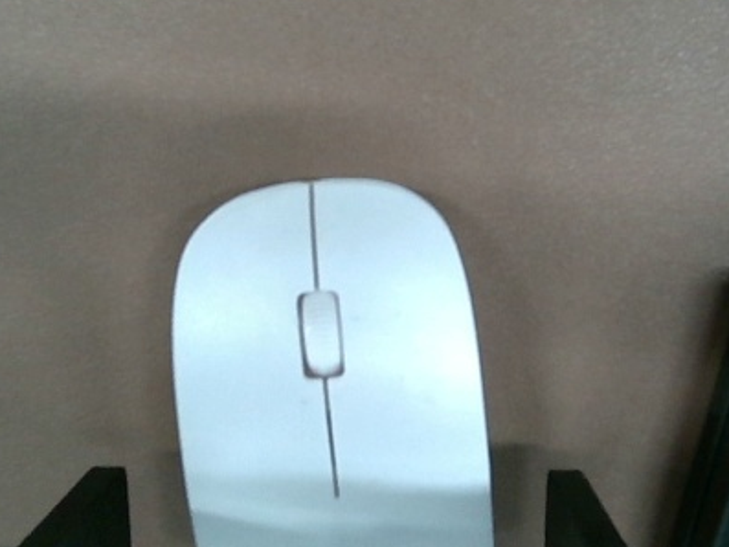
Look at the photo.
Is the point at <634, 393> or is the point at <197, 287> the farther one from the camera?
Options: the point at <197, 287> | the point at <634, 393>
the point at <634, 393>
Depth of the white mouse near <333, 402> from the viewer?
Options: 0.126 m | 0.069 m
0.126 m
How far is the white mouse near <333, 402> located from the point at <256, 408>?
0.014 m
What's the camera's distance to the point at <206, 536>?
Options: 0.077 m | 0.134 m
0.134 m
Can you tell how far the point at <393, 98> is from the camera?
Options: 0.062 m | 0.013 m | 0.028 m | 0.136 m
0.136 m
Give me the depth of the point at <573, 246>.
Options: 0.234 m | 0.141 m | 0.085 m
0.141 m
